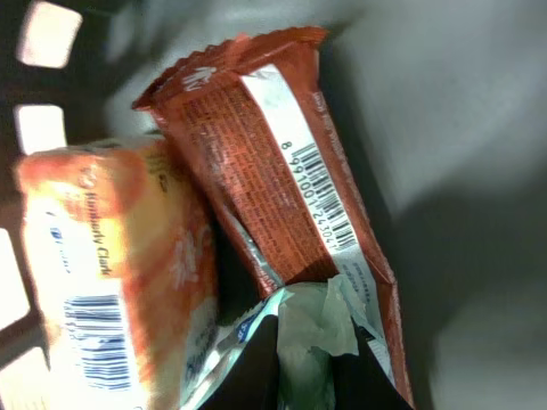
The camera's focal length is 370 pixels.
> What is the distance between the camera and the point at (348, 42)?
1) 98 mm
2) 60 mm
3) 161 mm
1
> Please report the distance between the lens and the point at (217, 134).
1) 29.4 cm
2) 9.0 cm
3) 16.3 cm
2
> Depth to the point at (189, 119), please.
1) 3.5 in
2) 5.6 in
1
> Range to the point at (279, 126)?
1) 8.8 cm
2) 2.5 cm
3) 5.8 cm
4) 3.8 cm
1
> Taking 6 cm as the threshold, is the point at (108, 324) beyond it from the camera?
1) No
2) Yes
2
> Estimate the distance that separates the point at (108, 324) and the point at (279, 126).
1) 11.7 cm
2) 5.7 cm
2
